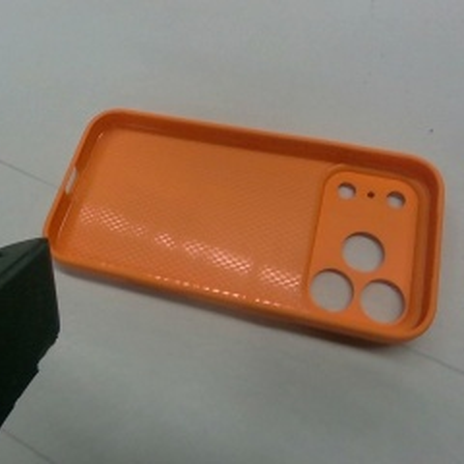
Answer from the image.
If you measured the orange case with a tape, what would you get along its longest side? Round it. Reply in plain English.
From one end to the other, the orange case is roughly 6 inches.
